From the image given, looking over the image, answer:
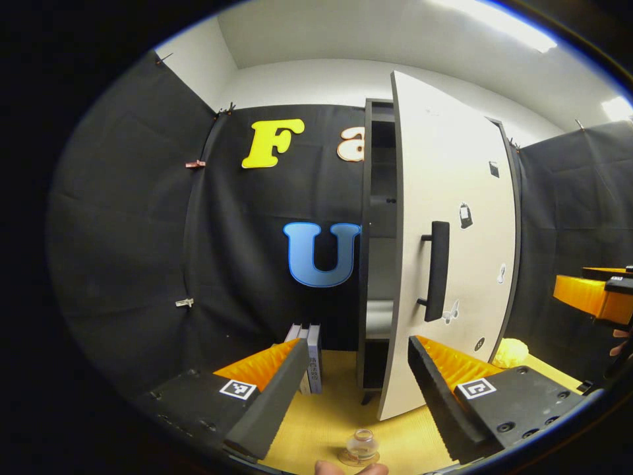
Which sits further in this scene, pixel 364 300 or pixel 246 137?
pixel 246 137

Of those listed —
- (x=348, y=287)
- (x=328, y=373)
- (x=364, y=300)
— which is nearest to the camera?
(x=364, y=300)

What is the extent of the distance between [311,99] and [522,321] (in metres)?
1.94

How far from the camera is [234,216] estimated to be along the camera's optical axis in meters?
0.92

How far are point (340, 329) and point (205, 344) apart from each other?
727 mm

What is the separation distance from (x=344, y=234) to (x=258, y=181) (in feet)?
1.59

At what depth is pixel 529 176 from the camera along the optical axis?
2.587 ft

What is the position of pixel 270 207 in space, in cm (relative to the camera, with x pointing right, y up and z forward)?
(-20.5, 14.8, 90.8)

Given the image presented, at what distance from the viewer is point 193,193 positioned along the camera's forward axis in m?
0.88

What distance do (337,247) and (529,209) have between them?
1.24 metres

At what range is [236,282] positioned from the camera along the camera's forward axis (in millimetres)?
899

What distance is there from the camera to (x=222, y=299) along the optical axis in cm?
90.6

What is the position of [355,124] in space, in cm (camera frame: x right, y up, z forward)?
(17.5, 67.0, 94.1)

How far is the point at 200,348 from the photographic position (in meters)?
0.82

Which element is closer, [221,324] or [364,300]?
[364,300]

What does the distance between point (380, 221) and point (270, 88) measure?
1.18 meters

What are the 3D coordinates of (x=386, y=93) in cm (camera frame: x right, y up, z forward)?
(37.3, 102.0, 96.3)

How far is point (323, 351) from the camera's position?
83.0cm

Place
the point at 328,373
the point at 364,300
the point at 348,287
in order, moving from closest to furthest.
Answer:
the point at 364,300 < the point at 328,373 < the point at 348,287

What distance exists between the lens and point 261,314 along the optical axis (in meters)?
0.89

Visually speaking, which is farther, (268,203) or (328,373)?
(268,203)

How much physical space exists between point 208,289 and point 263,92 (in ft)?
4.25

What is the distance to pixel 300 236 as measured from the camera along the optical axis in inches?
34.51
